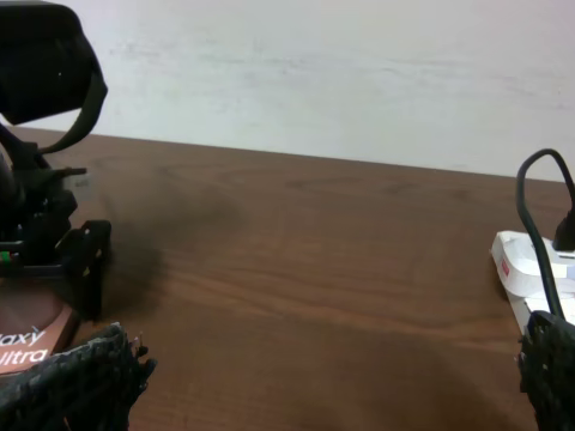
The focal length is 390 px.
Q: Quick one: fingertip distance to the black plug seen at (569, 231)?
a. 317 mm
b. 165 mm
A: a
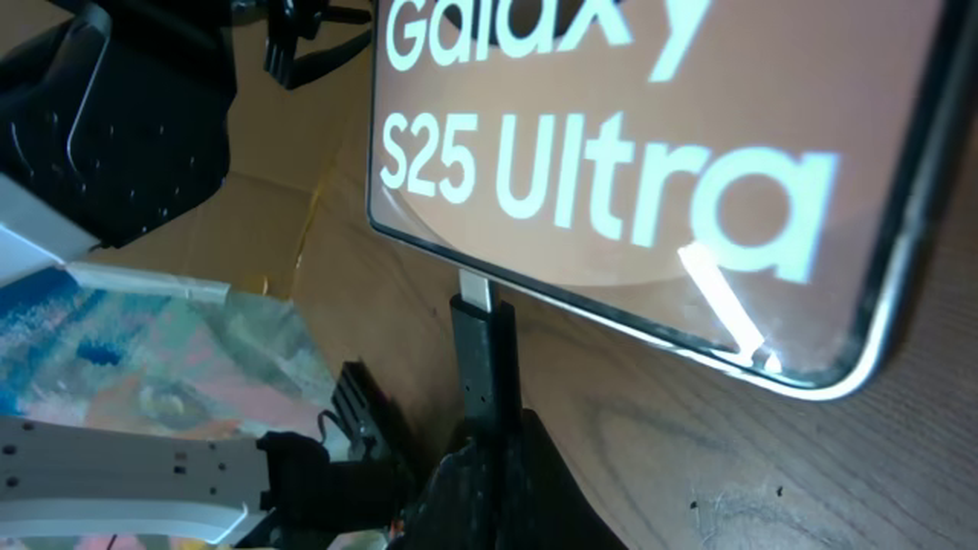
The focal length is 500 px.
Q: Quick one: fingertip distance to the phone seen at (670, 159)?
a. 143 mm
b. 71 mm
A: b
